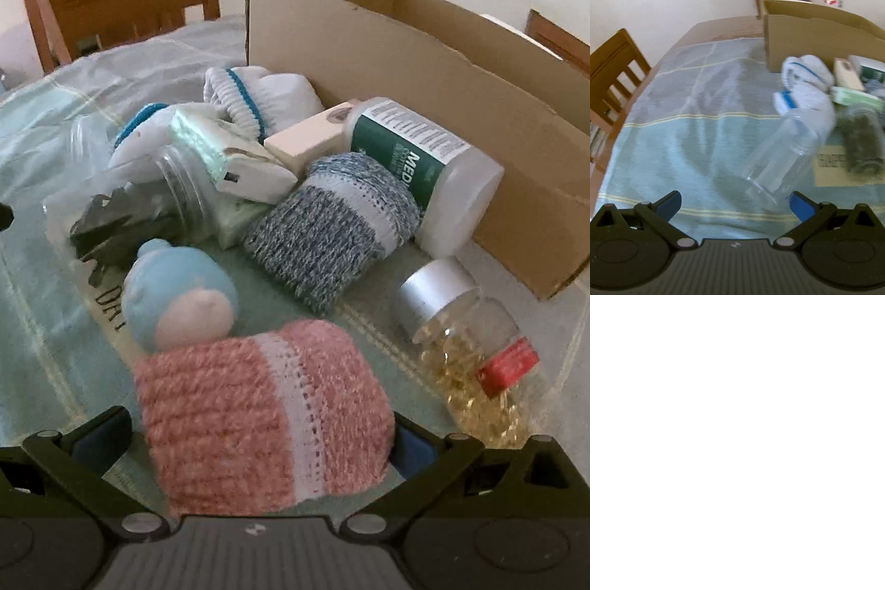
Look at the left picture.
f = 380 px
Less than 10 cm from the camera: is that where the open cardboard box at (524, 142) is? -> No.
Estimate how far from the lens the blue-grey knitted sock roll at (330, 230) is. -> Roughly 17.0 cm.
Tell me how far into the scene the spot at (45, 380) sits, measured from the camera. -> Roughly 14.3 cm.
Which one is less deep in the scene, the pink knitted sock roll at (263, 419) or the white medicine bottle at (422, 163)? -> The pink knitted sock roll.
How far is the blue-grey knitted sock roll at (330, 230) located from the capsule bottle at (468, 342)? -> Roughly 7.7 cm.
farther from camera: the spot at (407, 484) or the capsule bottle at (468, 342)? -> The capsule bottle at (468, 342).
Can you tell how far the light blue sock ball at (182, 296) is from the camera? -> Roughly 12.8 cm.
